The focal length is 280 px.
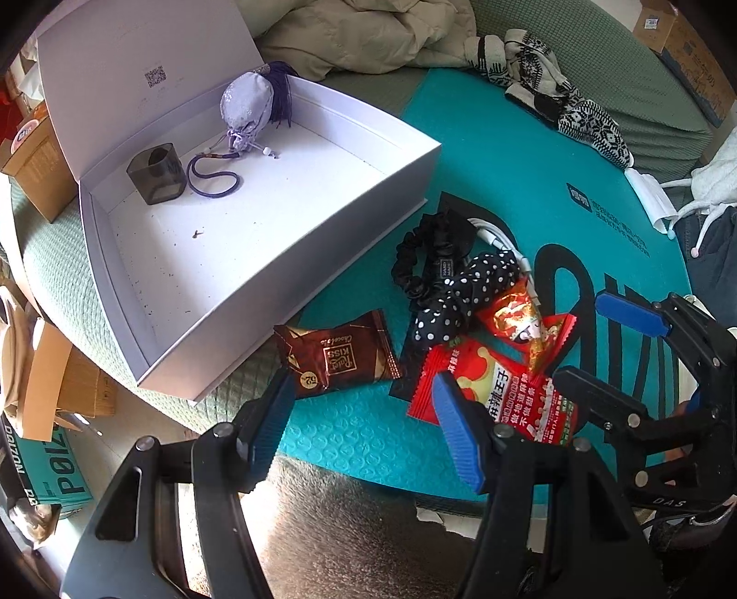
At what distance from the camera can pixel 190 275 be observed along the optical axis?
0.171 m

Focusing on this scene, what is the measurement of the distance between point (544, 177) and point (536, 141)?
93 mm

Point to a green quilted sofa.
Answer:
[626,97]

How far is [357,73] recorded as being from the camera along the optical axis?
334mm

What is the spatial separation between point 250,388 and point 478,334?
146 mm

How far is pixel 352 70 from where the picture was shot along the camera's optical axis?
0.323m

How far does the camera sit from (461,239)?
186mm

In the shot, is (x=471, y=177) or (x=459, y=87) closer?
(x=471, y=177)

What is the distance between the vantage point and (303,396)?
0.142 meters

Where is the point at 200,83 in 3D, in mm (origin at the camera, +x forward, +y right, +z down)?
(183, -161, -209)

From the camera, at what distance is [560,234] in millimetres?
232

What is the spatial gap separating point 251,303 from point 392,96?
33.2cm

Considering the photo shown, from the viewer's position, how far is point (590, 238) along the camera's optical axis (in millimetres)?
240

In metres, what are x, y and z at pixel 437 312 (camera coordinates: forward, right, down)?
(0.143, 0.038, 0.008)

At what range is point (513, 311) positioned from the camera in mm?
159

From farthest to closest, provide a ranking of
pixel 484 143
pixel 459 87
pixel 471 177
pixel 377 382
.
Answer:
pixel 459 87
pixel 484 143
pixel 471 177
pixel 377 382

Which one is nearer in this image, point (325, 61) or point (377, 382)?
point (377, 382)

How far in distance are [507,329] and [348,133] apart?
7.93 inches
